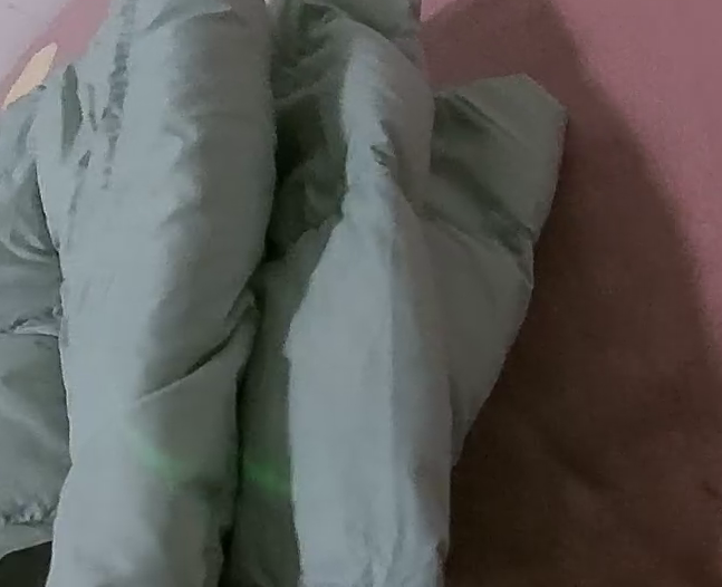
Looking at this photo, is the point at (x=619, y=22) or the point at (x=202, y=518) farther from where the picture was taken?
point at (x=619, y=22)
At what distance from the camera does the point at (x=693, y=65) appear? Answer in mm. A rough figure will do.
134
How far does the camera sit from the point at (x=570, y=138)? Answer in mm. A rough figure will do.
149
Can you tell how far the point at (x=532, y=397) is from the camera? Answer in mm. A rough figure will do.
127
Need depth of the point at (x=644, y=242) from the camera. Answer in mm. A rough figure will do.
127
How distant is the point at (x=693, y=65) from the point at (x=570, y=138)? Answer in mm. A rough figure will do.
35
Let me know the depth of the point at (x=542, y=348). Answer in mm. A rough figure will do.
131
